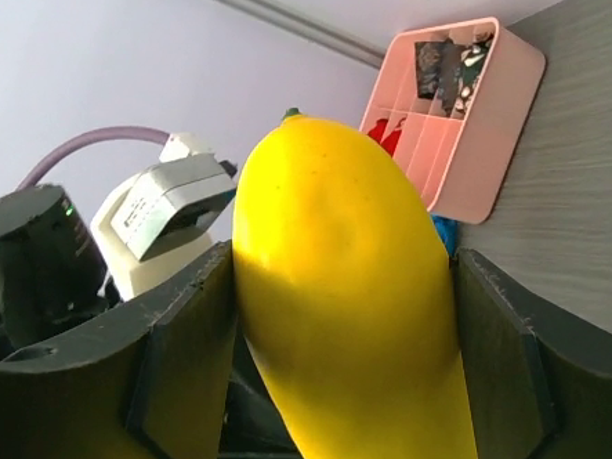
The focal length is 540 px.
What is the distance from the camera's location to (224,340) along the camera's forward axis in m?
0.13

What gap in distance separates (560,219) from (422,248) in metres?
0.45

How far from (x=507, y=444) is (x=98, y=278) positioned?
9.41 inches

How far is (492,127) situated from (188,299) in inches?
21.58

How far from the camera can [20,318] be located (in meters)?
0.28

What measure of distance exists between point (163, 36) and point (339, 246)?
0.76m

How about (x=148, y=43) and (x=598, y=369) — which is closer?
(x=598, y=369)

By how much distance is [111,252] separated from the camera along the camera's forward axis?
241 millimetres

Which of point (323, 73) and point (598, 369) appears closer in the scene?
point (598, 369)

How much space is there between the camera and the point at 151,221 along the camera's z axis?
0.23 metres

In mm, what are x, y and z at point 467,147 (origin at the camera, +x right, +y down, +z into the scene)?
(180, -91, 583)

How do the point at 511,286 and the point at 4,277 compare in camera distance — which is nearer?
the point at 511,286

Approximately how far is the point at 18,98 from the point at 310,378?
2.490 ft

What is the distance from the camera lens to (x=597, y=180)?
48.3cm

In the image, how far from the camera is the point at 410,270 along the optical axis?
0.407 ft

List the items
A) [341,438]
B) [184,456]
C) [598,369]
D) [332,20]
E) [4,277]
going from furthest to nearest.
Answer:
[332,20] → [4,277] → [341,438] → [184,456] → [598,369]

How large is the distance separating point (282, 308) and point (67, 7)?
779 mm

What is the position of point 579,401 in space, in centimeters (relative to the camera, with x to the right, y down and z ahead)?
(3.4, 2.1, 6.5)

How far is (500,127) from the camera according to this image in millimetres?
591

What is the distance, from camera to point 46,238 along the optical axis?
267 mm

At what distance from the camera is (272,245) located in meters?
0.12

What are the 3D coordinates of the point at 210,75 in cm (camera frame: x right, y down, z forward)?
(-14.2, -23.3, 82.0)

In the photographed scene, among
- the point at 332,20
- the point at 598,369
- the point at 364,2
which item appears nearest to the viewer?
the point at 598,369
